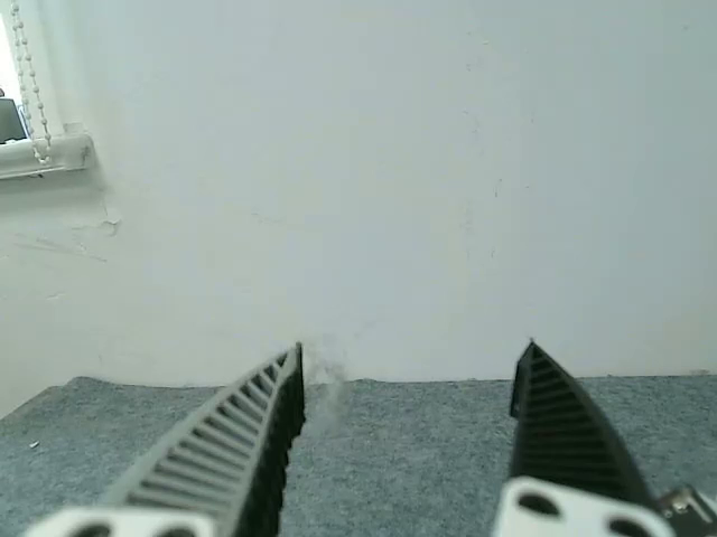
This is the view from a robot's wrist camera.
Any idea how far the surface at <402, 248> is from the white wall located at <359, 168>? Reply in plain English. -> The surface at <402, 248> and the white wall located at <359, 168> are 8.5 centimeters apart.
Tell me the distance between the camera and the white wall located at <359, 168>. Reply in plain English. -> By my estimate, the white wall located at <359, 168> is 46.0 centimeters from the camera.
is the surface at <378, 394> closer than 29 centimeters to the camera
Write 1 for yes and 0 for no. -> 0
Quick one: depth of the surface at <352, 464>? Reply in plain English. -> The image puts the surface at <352, 464> at a depth of 39.1 centimeters.
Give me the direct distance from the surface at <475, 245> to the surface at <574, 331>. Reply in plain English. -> Measured in 3D, the distance from the surface at <475, 245> to the surface at <574, 331> is 12.2 centimeters.
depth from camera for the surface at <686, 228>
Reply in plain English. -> From where the picture was taken, the surface at <686, 228> is about 43.1 centimeters away.
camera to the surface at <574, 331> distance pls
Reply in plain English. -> Relative to the camera, the surface at <574, 331> sits at a depth of 46.9 centimeters.
